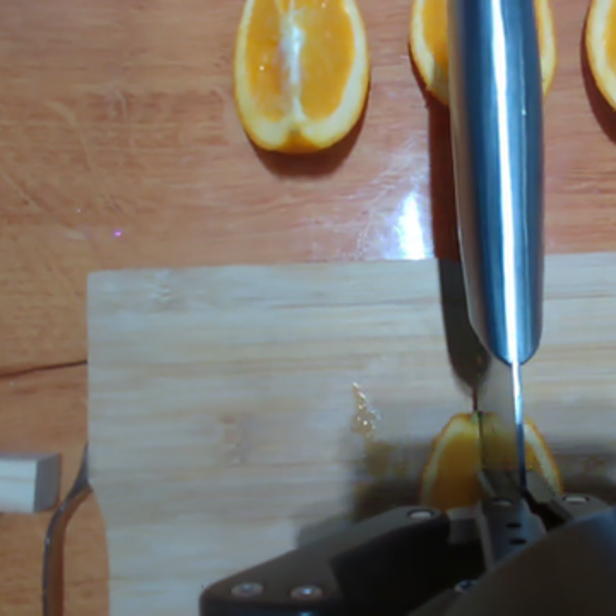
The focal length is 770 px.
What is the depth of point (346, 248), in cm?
30.4
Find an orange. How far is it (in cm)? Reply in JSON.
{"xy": [302, 43], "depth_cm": 27.5}
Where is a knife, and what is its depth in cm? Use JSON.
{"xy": [495, 77], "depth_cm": 20.1}
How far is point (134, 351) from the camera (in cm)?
28.6
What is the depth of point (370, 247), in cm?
30.3
